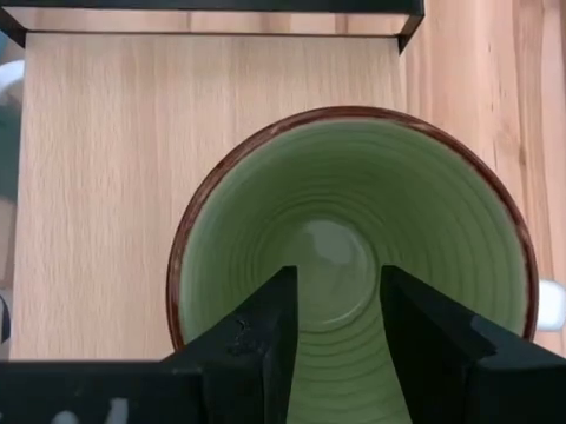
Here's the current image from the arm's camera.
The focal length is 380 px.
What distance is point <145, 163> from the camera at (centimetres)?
19.7 cm.
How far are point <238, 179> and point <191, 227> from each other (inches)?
0.7 in.
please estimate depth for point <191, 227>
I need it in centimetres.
9.1 cm.
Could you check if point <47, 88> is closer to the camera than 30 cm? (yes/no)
Yes.
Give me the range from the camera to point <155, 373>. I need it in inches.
1.4 in.
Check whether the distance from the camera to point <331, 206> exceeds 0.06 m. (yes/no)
Yes.
